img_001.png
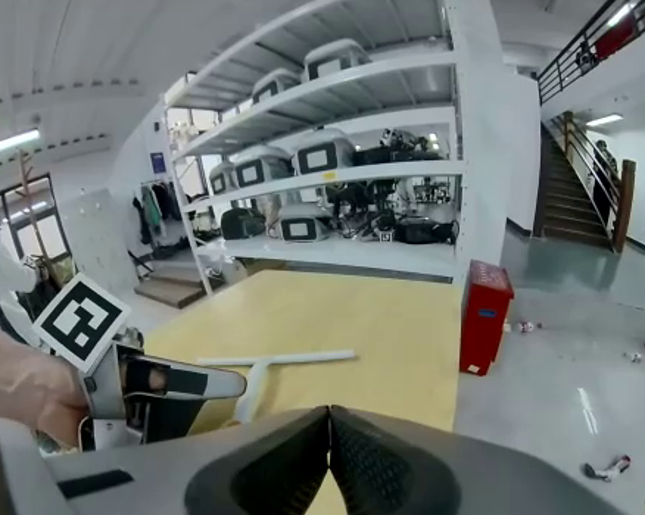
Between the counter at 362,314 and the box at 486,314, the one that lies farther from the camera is the box.
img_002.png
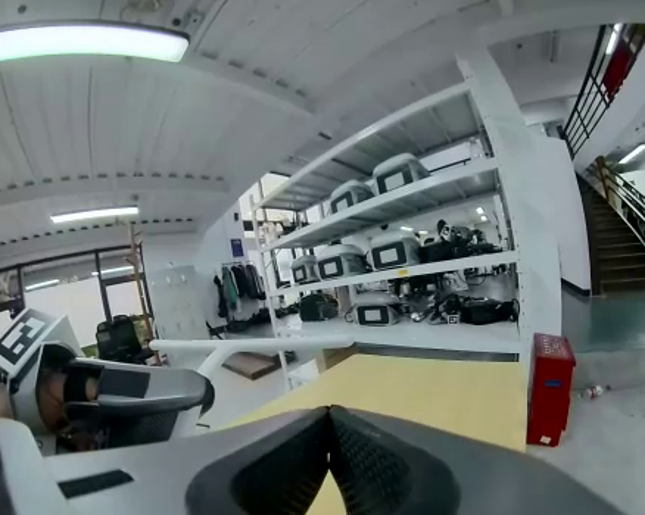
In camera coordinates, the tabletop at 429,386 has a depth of 18 in.
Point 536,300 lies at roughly 38 in from the camera.
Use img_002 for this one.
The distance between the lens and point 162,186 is 107 in.
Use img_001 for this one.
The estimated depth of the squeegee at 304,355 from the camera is 11 in.
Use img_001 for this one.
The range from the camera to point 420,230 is 46 in.
